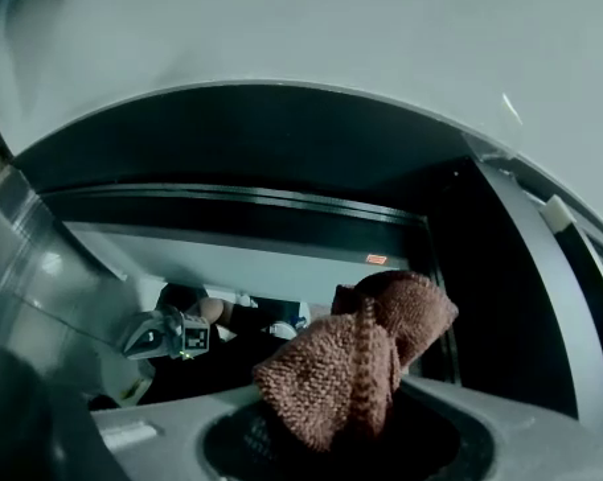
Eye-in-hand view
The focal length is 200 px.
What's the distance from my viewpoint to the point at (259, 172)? Somewhere near 212 millimetres.
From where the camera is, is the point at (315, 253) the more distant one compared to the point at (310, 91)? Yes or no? yes
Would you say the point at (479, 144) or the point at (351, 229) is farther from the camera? The point at (351, 229), I'd say.
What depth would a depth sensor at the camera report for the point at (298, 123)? Looks like 169 millimetres.
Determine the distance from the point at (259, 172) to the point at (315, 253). ~144 millimetres
